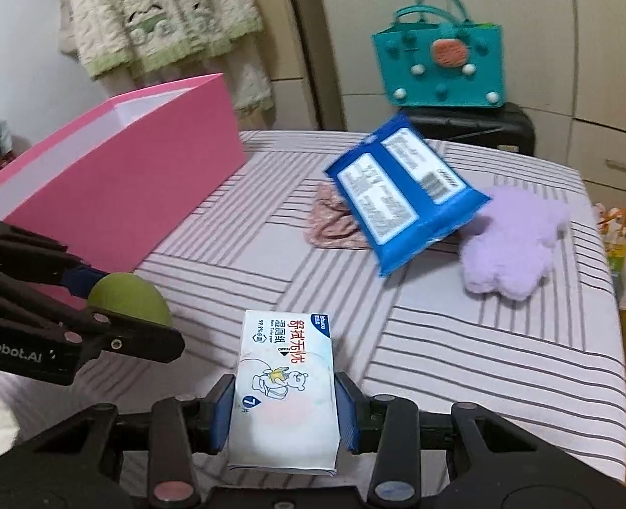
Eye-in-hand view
### Of the cartoon bear seen at (x=285, y=393) and the sponge seen at (x=131, y=297), which sits deeper in the scene? Reply in plain English.
As for the cartoon bear seen at (x=285, y=393) and the sponge seen at (x=131, y=297), the farther away is the sponge.

### Which is farther away in this picture, the spot at (x=204, y=191) or the spot at (x=259, y=83)? Reply in plain English.
Seen from the camera, of the spot at (x=204, y=191) and the spot at (x=259, y=83) the further one is the spot at (x=259, y=83).

### How far is it from the cartoon bear seen at (x=285, y=393) over to the sponge seen at (x=131, y=297) (cm)? Reply in plain English.
The actual distance between the cartoon bear seen at (x=285, y=393) and the sponge seen at (x=131, y=297) is close to 9.4 cm.

### For the spot at (x=533, y=109) and the spot at (x=293, y=236), which is farther from the camera? Reply in plain English.
Between the spot at (x=293, y=236) and the spot at (x=533, y=109), the one that lies farther from the camera is the spot at (x=533, y=109).

### Depth reading at the spot at (x=311, y=320) (cm)? Reply in plain English.
The distance from the camera to the spot at (x=311, y=320) is 16.7 cm.

### Straight-line distance, the spot at (x=293, y=236) to the spot at (x=259, y=83) (cm)? Reply in plain English.
In the real scene, the spot at (x=293, y=236) and the spot at (x=259, y=83) are separated by 112.2 cm, point to point.

### Depth of the spot at (x=163, y=342) from the viewer (cm)? Reply in plain English.
The scene depth at the spot at (x=163, y=342) is 16.2 cm.

### For this image, determine the depth of the spot at (x=36, y=281). I need it in cm. Reply in plain English.
The scene depth at the spot at (x=36, y=281) is 17.1 cm.

